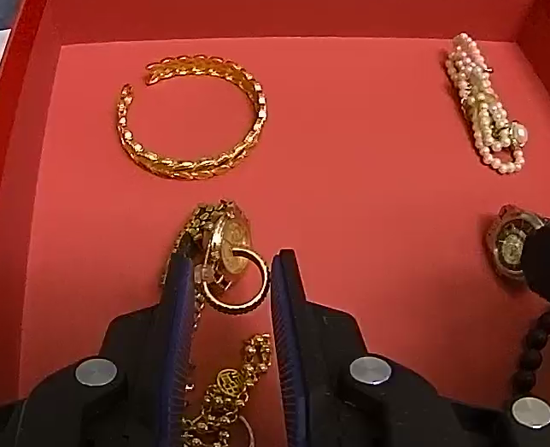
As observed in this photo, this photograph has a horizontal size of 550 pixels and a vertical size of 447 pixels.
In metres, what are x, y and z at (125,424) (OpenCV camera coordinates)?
(-0.021, 0.030, 0.072)

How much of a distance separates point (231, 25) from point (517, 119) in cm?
13.8

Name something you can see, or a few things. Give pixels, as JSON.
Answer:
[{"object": "gold ring", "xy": [233, 282]}]

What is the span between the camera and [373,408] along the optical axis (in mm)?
78

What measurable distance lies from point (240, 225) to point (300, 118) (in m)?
0.061

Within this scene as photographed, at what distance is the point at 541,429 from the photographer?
69 mm

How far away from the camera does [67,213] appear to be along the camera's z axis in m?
0.173

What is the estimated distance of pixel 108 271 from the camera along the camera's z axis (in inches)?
6.49

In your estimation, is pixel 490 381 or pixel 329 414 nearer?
pixel 329 414

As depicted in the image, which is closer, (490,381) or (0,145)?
(0,145)

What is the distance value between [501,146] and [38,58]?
191 millimetres

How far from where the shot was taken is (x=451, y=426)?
0.071 metres

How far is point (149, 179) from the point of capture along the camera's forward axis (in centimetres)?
18.5

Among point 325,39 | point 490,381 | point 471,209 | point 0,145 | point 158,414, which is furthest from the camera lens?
point 325,39

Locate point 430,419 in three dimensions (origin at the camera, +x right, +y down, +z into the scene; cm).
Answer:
(2.3, 2.9, 7.3)

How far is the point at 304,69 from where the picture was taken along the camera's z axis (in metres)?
0.222

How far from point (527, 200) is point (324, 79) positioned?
100 millimetres

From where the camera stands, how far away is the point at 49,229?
0.553ft
